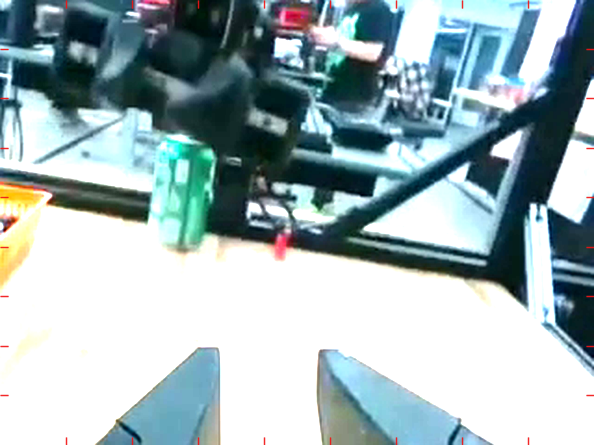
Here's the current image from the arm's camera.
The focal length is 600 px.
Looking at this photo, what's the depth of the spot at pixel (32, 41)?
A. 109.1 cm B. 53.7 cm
A
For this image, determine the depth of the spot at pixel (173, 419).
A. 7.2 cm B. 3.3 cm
A
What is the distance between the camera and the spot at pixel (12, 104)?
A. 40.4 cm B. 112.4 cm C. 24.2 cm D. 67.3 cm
B
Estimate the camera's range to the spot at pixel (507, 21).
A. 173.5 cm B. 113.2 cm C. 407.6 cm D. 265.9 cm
C
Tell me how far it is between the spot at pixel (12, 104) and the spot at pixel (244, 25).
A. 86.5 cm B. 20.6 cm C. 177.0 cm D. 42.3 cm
A
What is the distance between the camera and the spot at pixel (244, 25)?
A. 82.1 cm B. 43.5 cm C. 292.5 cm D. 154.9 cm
B
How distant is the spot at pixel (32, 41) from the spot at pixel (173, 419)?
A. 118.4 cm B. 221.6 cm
A
